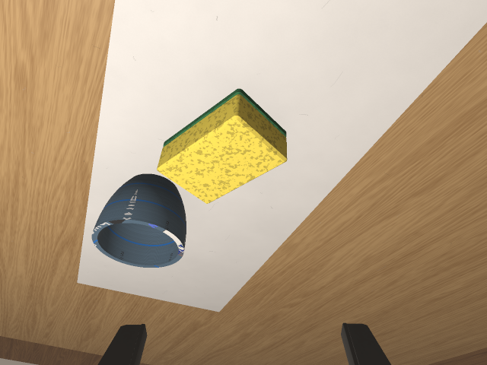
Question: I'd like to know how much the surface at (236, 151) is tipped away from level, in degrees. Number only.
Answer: 0

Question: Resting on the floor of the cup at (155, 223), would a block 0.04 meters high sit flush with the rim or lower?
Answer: yes

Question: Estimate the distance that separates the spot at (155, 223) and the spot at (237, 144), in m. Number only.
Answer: 0.09

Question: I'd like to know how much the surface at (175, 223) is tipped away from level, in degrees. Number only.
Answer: 87

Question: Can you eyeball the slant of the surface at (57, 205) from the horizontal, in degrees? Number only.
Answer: 0

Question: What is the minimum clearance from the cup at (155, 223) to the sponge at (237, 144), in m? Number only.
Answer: 0.02

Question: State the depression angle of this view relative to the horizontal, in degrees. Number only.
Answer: 40

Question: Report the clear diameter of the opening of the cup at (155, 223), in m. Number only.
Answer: 0.07

